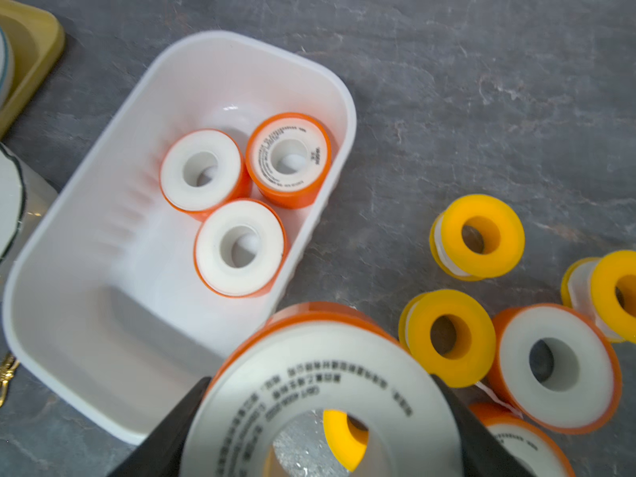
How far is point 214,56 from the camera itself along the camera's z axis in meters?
0.215

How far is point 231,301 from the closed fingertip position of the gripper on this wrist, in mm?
141

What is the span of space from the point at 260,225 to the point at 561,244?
236 millimetres

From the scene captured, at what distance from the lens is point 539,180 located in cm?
22.3

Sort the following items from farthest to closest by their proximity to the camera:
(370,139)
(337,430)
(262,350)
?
1. (370,139)
2. (337,430)
3. (262,350)

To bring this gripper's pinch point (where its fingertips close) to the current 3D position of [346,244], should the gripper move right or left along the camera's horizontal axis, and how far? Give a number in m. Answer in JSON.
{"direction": "right", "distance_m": 0.023}

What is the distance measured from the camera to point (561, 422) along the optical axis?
0.533ft

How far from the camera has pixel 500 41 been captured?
0.258m

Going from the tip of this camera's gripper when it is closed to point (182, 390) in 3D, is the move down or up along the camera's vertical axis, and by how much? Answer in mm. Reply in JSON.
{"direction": "down", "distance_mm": 51}

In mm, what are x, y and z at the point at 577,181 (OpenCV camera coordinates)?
(216, -44, 220)

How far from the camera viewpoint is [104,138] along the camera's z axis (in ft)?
0.617

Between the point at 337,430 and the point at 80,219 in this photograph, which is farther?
the point at 80,219

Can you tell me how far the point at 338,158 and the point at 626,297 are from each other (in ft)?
0.759

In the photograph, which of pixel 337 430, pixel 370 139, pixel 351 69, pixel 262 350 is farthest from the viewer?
pixel 351 69

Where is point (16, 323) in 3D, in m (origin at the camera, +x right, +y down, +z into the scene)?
(-0.185, 0.049, 0.164)

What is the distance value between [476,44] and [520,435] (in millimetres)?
306

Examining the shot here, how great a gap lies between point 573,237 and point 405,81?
0.620 feet

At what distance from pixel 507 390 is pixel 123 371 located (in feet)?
0.828

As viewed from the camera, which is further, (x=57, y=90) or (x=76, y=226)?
(x=57, y=90)

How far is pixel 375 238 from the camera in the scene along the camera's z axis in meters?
0.223

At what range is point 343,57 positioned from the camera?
269 millimetres

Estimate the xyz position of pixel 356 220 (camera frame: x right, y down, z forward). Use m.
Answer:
(0.033, -0.015, 0.228)

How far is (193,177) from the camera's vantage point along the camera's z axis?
227mm

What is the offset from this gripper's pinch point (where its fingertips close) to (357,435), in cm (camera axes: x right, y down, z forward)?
(2.4, 6.7, 7.6)

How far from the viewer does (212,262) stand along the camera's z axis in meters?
0.199

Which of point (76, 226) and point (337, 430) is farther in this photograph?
point (76, 226)
